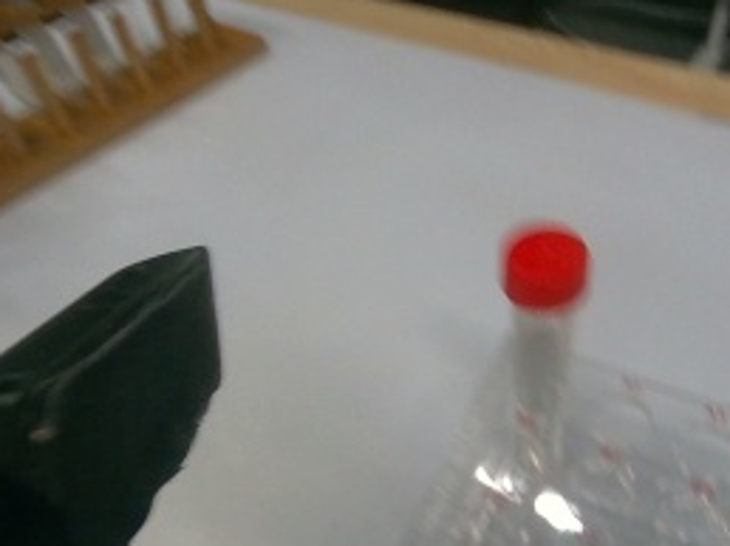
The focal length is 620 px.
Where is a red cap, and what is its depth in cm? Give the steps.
Pixel: (547, 253)
Edge pixels: (505, 265), (587, 265)
Apparent size = 587 - 505 = 82 px
Physical size ≈ 1.9 cm
Distance from the camera = focal length · physical size / apparent size = 620 · 1.9 / 82 = 14.4 cm
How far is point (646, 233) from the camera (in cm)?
32.8
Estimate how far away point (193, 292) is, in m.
0.08
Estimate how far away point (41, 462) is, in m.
0.06
